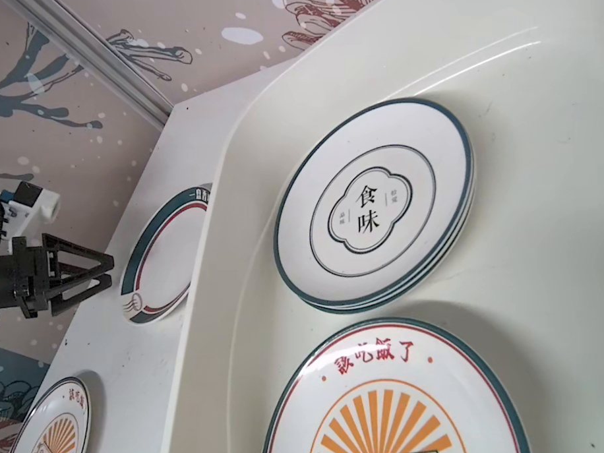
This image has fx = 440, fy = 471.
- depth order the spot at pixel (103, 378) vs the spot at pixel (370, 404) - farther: spot at pixel (103, 378)
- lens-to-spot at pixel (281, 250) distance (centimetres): 39.3
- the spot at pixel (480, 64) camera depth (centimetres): 38.0
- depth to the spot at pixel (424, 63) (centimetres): 39.7
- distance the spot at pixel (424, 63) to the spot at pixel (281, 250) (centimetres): 19.7
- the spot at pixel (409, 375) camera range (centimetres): 27.5
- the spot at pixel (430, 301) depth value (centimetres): 31.0
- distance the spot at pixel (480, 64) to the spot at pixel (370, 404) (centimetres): 27.3
